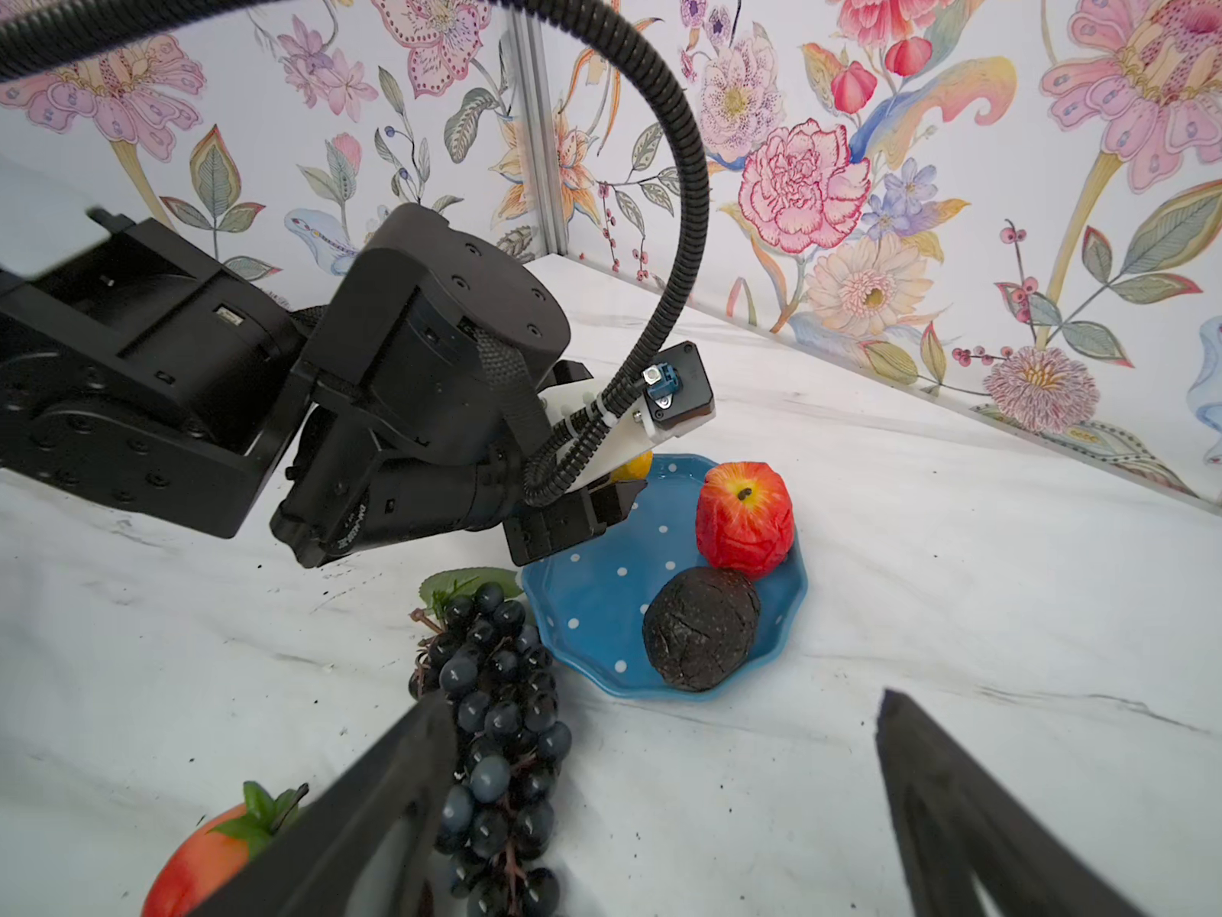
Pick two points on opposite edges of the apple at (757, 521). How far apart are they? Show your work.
Physical span ~ 6.4 cm
Edges: (696, 521), (794, 521)
Span in the image = 794 - 696 = 98 px
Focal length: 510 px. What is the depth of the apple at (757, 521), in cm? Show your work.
Depth = focal length * physical span / span in the image = 510 * 6.4 / 98 = 33.3 cm
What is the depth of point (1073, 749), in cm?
28.9
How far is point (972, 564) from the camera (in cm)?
38.3
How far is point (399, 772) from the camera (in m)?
0.078
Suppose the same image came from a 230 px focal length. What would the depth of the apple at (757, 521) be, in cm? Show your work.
Depth = focal length * physical span / span in the image = 230 * 6.4 / 98 = 15.0 cm
